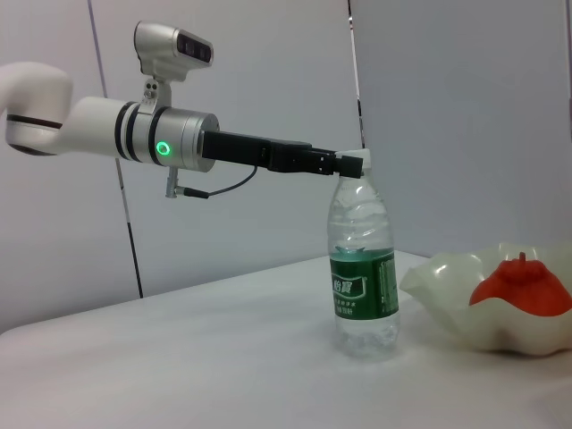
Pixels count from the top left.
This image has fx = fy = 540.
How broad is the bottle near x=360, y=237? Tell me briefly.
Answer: About 5.5 cm across.
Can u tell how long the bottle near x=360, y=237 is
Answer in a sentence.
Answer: I'd guess 18.4 cm.
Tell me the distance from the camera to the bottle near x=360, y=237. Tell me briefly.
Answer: Roughly 47.1 cm.
